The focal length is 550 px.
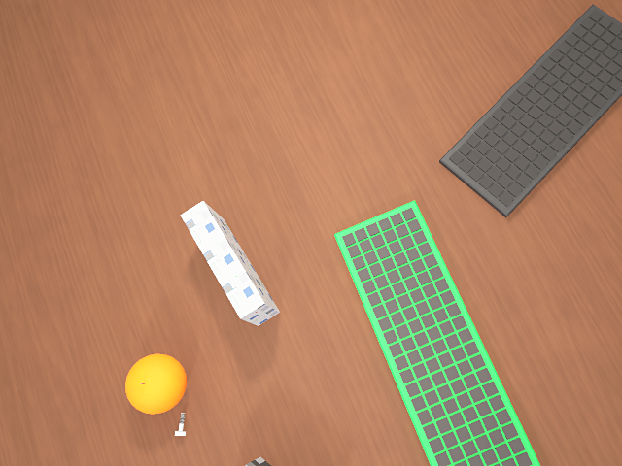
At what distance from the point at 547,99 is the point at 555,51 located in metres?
0.08

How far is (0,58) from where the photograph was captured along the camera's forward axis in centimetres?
101.2

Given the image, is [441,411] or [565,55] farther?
[565,55]

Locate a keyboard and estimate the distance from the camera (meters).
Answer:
(549,109), 0.805 meters

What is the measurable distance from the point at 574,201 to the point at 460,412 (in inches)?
13.58

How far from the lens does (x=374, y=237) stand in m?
0.80

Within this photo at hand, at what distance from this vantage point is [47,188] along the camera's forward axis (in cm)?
92.6

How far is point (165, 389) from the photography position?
740mm

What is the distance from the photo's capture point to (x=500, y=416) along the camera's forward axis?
0.71 metres

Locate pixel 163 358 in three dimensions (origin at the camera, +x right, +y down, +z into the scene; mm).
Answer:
(-199, 171, 763)

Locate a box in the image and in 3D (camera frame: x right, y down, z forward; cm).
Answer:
[229, 264], at (-10.7, 4.2, 74.2)

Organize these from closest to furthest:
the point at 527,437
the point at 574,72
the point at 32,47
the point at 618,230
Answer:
the point at 527,437, the point at 618,230, the point at 574,72, the point at 32,47

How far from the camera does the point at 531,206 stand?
788 millimetres

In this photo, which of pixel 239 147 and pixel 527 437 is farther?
pixel 239 147

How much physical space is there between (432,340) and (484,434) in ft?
0.45

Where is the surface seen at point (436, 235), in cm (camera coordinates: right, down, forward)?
(18.5, 0.4, 80.0)

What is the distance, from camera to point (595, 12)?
32.84 inches

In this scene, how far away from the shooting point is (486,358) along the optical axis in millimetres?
730

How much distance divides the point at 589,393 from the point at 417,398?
0.23 meters
